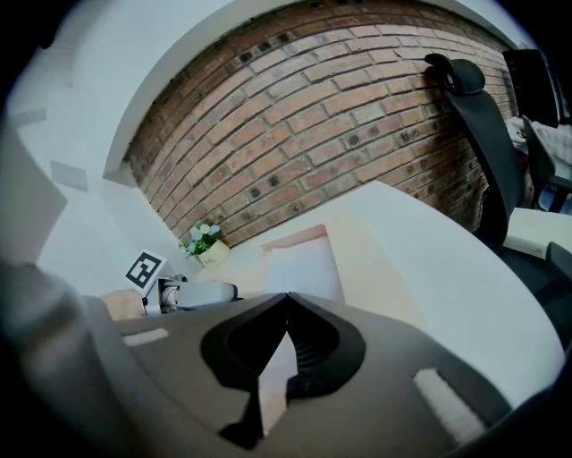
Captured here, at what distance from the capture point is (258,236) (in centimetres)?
52.8

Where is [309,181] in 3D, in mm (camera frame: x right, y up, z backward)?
(72, 147, -426)

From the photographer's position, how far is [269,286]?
267 mm

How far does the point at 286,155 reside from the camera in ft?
1.289

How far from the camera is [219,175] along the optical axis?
43.3cm

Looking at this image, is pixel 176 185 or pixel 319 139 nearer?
pixel 319 139

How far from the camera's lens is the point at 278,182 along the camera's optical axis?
43.4 cm

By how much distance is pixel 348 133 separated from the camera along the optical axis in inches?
13.55

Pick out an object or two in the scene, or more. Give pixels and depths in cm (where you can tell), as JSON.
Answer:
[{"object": "folder", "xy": [380, 272], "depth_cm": 11.6}, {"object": "paper", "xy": [303, 268], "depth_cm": 26.0}, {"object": "black office chair", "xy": [475, 115]}]

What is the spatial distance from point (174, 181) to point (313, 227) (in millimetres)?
575

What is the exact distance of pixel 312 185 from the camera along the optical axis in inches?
16.99

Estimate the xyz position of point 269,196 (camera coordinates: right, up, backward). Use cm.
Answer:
(-6.3, 10.3, -46.0)

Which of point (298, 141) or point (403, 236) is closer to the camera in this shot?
point (403, 236)

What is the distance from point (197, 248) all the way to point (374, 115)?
2.458ft

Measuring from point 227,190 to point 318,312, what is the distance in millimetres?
488

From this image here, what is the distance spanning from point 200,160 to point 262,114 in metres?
0.267

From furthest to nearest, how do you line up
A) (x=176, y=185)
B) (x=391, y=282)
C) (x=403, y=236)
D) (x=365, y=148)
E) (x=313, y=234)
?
(x=176, y=185)
(x=365, y=148)
(x=313, y=234)
(x=403, y=236)
(x=391, y=282)

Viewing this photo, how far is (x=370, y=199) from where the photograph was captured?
329mm
